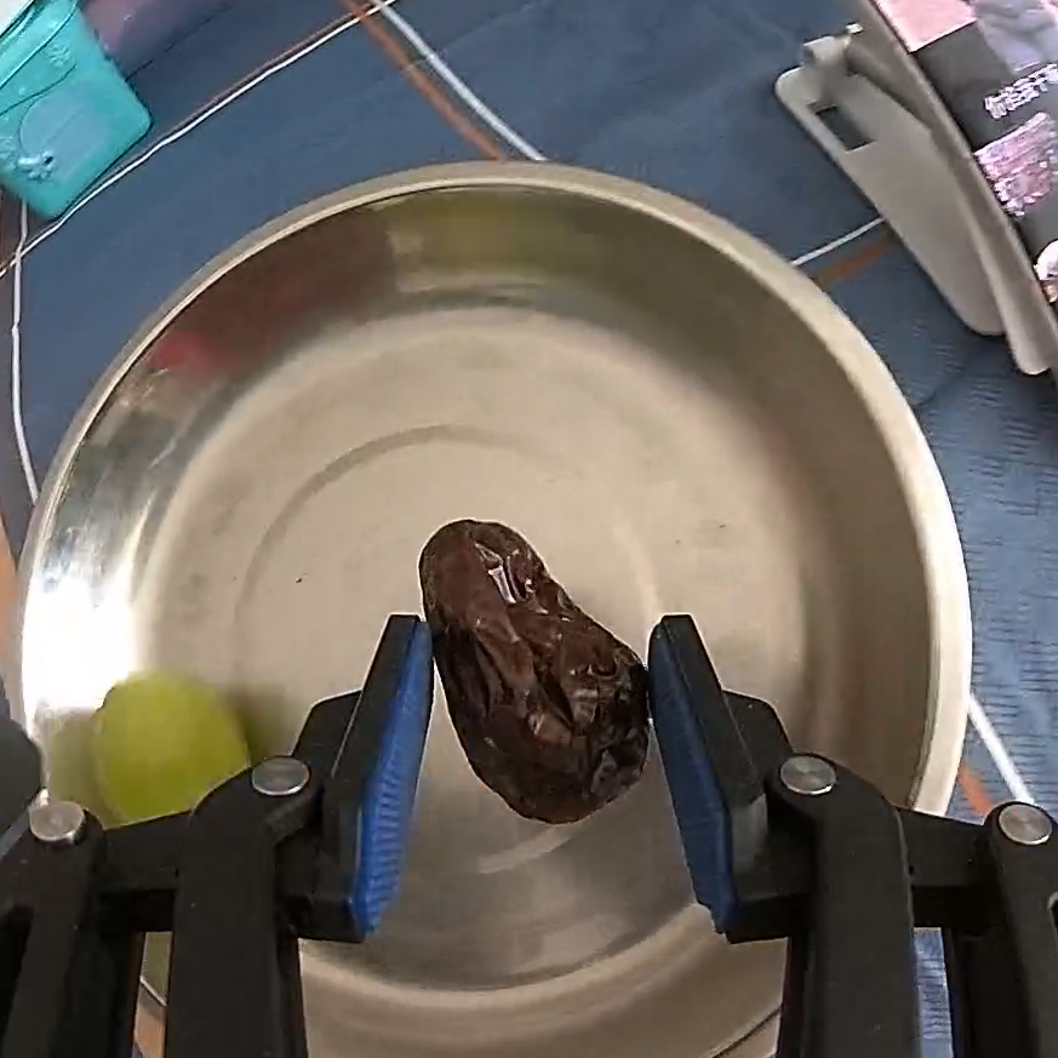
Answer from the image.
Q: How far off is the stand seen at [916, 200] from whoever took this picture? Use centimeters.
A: ~18.3 cm
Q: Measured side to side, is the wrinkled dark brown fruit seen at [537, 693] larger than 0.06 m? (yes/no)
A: No
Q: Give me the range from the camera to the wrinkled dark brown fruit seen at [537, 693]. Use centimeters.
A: ~11.1 cm
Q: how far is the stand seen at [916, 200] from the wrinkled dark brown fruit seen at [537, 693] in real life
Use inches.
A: ~6.7 in
